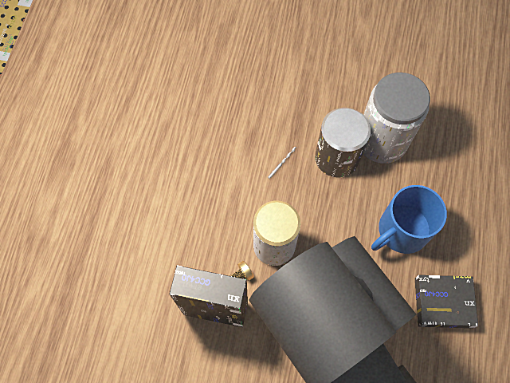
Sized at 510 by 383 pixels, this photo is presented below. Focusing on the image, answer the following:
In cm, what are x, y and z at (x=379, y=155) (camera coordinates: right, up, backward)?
(20.2, 5.7, -94.9)

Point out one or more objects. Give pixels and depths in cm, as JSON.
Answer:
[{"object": "box", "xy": [445, 302], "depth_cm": 87.0}, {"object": "mug", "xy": [413, 218], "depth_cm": 94.0}]

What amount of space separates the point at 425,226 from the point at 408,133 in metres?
0.159

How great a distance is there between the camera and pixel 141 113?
1.012m

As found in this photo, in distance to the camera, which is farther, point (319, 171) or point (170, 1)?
point (170, 1)

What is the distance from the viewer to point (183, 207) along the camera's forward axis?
3.119 feet

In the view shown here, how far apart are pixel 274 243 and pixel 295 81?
1.160ft

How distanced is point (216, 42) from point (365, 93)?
283 mm

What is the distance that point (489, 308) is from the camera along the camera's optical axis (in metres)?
0.893

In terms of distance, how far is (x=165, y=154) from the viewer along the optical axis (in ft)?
3.229

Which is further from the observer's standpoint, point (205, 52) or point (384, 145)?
point (205, 52)

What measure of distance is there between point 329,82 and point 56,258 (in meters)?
0.545

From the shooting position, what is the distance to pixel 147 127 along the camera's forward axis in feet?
3.289

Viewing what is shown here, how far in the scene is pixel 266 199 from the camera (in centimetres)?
95.5

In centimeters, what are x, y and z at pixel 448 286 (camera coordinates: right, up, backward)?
(28.9, -14.2, -87.8)

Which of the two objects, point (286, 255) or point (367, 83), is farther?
point (367, 83)

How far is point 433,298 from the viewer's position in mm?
872

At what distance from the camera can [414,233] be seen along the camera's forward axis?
931 millimetres
